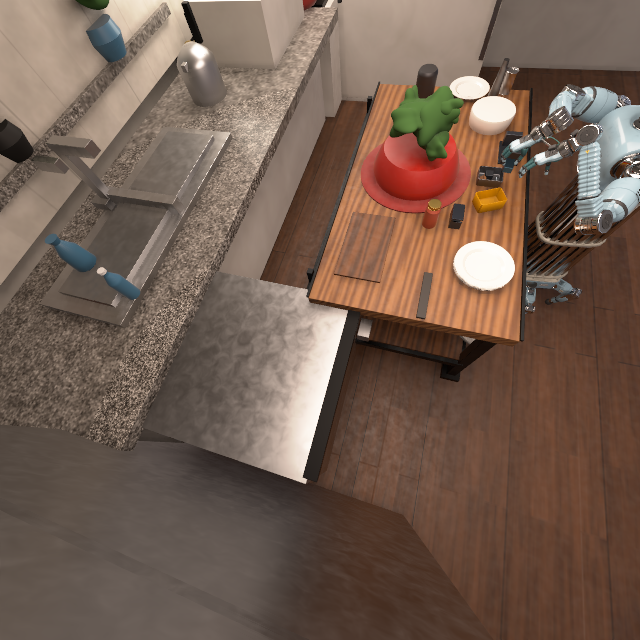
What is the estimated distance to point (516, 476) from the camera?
186.1 centimetres

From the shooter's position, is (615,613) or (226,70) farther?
(226,70)

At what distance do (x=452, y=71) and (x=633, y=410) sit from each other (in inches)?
130.50

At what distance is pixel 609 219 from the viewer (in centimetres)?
115.7

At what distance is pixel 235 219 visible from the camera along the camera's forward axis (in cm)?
171.3

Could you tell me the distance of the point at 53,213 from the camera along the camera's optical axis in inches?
68.41

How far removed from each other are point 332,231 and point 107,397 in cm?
133.7

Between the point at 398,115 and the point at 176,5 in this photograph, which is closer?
the point at 398,115

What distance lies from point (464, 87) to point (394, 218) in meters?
1.17

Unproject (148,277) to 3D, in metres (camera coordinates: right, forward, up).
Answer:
(-0.891, 1.554, 0.221)

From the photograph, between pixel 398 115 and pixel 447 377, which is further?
pixel 447 377

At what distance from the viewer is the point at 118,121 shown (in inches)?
78.23

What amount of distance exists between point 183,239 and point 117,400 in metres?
0.89

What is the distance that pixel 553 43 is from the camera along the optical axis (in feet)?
10.40

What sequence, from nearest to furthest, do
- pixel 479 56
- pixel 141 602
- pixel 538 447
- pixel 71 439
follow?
pixel 141 602, pixel 71 439, pixel 538 447, pixel 479 56

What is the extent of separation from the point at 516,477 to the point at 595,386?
841 millimetres

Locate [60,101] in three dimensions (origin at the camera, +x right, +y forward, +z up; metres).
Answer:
(-1.436, 1.655, 1.209)

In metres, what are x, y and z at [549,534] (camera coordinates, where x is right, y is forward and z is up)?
(1.328, 1.730, -1.241)

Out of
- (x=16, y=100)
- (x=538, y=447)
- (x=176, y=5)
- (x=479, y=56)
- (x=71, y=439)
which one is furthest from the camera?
(x=479, y=56)

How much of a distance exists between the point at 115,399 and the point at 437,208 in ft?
5.62

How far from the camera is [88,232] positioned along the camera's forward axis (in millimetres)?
1785

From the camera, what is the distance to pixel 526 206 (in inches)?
59.07

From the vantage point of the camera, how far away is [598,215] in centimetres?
114.4
